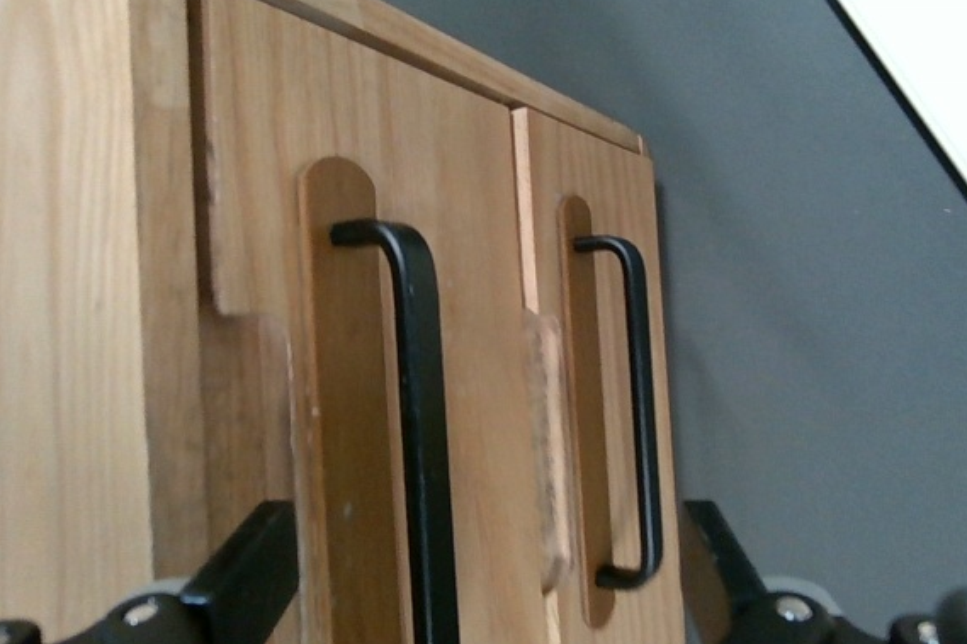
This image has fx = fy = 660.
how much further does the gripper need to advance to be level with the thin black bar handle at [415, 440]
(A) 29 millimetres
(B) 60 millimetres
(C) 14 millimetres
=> A
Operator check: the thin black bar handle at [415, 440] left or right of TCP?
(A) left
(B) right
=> A
